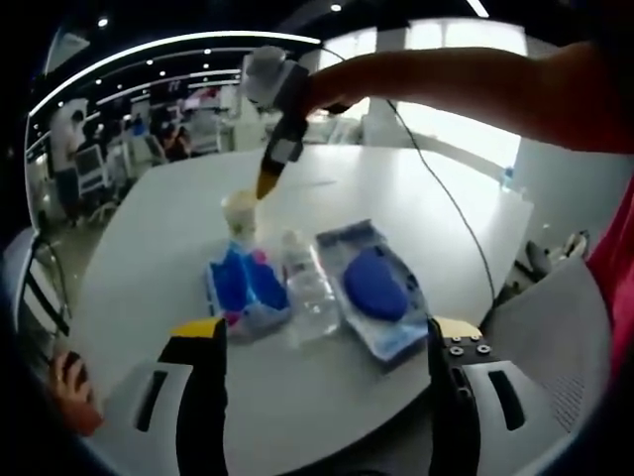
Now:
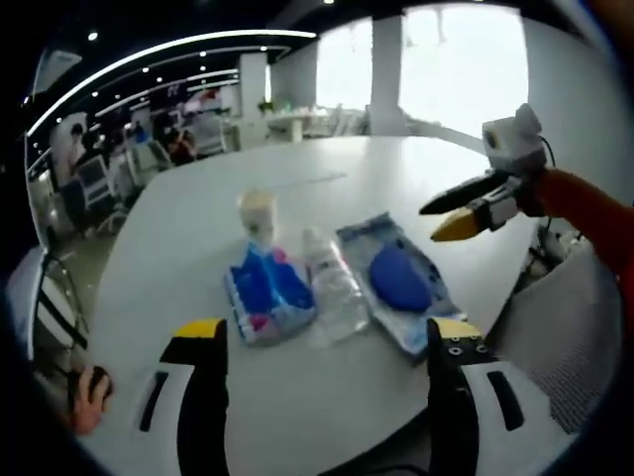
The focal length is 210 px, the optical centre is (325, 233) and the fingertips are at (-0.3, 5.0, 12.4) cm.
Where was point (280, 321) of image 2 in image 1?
[253, 319]
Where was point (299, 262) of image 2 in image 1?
[278, 263]
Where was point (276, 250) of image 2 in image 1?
[257, 251]
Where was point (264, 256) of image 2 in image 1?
[245, 255]
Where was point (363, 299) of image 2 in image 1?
[335, 303]
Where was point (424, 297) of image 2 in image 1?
[400, 305]
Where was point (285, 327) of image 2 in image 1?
[258, 326]
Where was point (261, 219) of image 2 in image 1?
[244, 220]
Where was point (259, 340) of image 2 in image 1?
[232, 336]
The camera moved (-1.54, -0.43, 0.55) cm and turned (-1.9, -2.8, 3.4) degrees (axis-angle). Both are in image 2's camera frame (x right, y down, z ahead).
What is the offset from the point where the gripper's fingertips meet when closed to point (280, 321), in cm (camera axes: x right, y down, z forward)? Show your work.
Match in image 1: (253, 319)
Lens distortion: too large to triangulate
Depth ≈ 21.8 cm
Right of the camera ≈ -5.1 cm
Down from the camera ≈ 9.9 cm
From the fingertips = (right, down, depth) − fingertips = (-5.1, 9.9, 21.8) − (-0.3, 5.0, 12.4) = (-4.8, 4.9, 9.4) cm
Would the fingertips close on that exact spot? no
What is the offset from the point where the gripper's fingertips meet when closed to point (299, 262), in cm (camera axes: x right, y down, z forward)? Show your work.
Match in image 1: (278, 263)
Lens distortion: small
Corrected for the turn = (278, 263) rotated by (1.9, 2.8, -3.4) degrees = (290, 258)
Parallax in x = 290 − 299 = -9 px, too small to triangulate
Depth ≈ 33.3 cm
Right of the camera = (x − centre x) × depth / focal length = (299 − 325) × 33.3 / 210 = -4.1 cm
Down from the camera = (y − centre y) × depth / focal length = (262 − 233) × 33.3 / 210 = 4.6 cm
From the fingertips = (right, down, depth) − fingertips = (-4.1, 4.6, 33.3) − (-0.3, 5.0, 12.4) = (-3.8, -0.4, 20.9) cm
Would the fingertips close on that exact spot? no
